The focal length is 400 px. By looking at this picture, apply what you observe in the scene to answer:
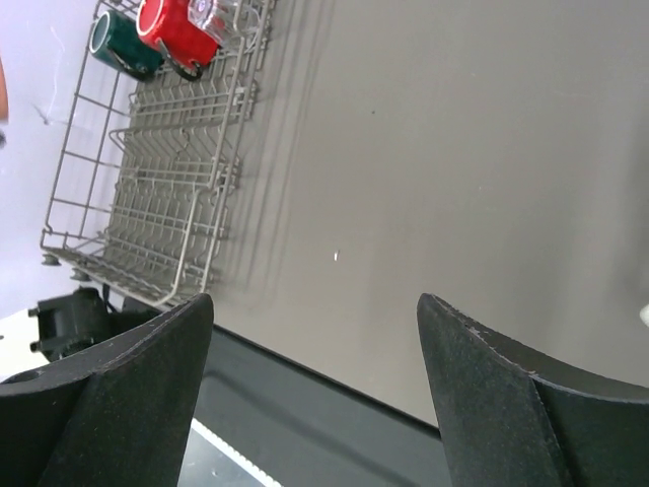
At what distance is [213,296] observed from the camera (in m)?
0.522

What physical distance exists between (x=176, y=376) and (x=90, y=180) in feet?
2.611

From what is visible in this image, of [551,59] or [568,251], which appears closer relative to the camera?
[568,251]

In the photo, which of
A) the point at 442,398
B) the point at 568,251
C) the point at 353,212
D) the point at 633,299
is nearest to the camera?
the point at 442,398

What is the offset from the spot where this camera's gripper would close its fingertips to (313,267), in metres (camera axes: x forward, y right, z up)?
(0.274, -0.007, -0.002)

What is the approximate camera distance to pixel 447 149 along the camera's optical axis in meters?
0.347

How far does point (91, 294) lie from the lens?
0.506 meters

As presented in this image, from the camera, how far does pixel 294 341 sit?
1.402ft

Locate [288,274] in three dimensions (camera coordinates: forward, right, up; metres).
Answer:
(0.445, -0.040, -0.031)

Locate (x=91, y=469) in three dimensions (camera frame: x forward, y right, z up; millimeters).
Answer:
(71, -42, -40)

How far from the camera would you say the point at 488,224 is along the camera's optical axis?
1.040ft

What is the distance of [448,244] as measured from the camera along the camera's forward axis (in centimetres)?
33.5

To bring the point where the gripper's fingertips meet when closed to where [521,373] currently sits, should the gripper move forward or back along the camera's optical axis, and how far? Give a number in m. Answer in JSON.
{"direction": "back", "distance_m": 0.072}

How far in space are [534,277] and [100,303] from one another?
0.497 m

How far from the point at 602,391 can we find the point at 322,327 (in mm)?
351

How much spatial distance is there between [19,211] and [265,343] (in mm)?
556

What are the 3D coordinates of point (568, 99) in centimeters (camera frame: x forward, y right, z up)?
(29.2, 18.1, 10.9)

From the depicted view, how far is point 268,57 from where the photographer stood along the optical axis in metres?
0.518

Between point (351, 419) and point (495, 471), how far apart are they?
306mm

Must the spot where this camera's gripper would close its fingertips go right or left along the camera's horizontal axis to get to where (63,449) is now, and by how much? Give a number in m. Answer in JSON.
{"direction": "left", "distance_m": 0.038}

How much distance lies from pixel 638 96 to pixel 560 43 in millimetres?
72

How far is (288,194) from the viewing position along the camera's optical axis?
46.1 centimetres

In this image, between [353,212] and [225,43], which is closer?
[353,212]

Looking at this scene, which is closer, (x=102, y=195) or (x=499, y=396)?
(x=499, y=396)

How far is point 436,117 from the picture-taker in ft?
1.171

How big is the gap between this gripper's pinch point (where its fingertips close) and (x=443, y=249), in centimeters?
21.7

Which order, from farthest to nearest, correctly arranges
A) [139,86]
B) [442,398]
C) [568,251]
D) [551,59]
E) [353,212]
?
[139,86] → [353,212] → [551,59] → [568,251] → [442,398]
